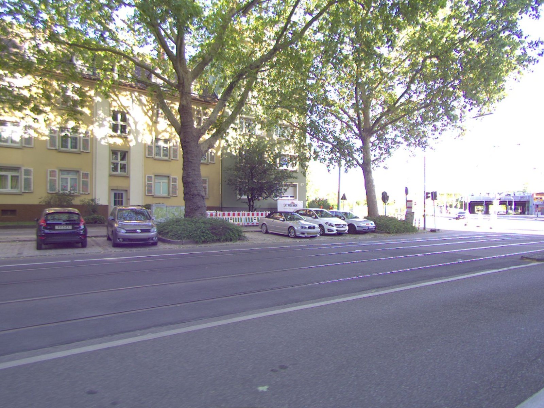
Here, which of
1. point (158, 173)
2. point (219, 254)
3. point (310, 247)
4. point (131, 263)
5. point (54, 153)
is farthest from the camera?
point (158, 173)

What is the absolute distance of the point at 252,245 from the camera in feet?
41.5

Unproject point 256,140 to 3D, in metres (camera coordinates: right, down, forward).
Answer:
(-1.56, -5.79, 31.98)

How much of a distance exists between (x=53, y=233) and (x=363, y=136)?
21.3m

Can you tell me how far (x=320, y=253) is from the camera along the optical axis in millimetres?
10739

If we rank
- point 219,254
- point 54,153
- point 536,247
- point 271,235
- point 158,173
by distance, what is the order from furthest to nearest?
point 158,173 > point 54,153 > point 271,235 > point 536,247 > point 219,254

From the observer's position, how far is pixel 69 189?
23.3 m

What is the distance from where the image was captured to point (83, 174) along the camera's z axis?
23577 mm

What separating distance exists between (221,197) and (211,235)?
15.0 m

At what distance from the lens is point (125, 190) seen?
25.3 meters

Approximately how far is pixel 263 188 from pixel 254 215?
5.37 metres

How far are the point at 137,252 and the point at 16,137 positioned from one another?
1744 centimetres

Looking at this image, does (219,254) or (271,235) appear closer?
(219,254)

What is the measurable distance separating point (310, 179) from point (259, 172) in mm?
47616

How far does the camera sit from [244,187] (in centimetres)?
2636

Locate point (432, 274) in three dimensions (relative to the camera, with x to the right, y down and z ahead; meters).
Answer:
(3.52, 1.50, 7.58)

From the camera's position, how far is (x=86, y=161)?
23754 millimetres

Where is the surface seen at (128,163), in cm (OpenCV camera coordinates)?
(-1112, -299, 2527)

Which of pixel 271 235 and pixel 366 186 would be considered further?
pixel 366 186

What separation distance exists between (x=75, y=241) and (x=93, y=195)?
1310 cm

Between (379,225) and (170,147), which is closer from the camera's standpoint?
(379,225)

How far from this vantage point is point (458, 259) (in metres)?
9.91

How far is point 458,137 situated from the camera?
27.9 metres
